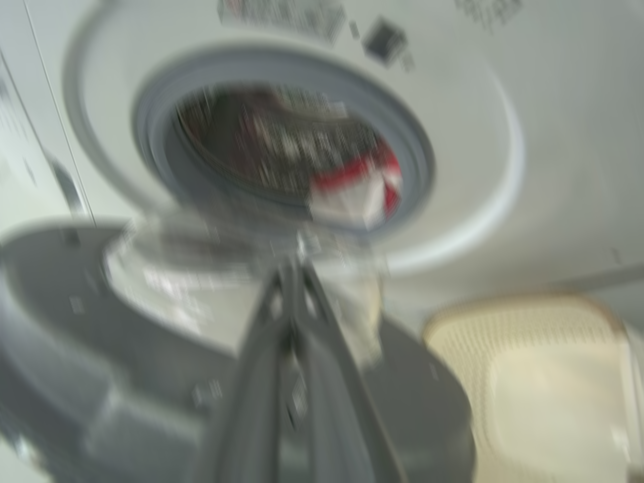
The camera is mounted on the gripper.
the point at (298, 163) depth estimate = 0.596 meters.
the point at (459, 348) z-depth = 0.536 meters.
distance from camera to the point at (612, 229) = 0.352 meters.
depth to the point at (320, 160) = 0.594 meters.
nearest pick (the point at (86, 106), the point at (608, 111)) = The point at (608, 111).
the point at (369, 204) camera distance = 0.424 meters.
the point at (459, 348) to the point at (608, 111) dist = 0.389 meters.
